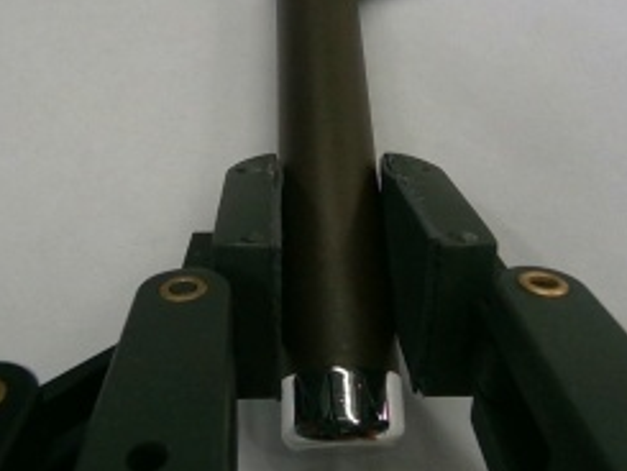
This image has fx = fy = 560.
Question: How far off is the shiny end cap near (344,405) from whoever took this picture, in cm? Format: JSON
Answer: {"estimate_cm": 8}

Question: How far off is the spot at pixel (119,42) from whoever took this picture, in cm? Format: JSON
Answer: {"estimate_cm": 14}

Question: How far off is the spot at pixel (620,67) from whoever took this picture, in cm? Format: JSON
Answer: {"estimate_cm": 13}

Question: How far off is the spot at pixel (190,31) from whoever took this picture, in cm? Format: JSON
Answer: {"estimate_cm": 14}

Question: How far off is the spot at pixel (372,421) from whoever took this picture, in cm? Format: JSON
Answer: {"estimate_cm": 8}

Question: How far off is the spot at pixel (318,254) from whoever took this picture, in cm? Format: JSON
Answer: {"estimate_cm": 9}

